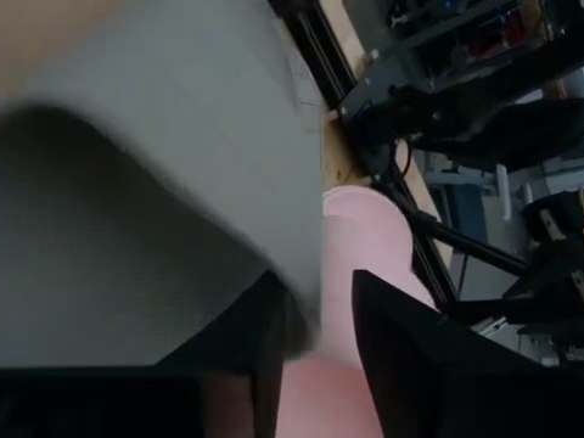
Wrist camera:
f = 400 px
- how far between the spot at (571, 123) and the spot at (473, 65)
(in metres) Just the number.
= 1.17
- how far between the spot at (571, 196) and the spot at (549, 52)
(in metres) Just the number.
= 0.16
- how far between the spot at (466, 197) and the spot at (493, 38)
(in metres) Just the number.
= 1.33
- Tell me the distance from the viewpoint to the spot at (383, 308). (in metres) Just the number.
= 0.08
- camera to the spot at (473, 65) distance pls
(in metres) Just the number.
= 2.65
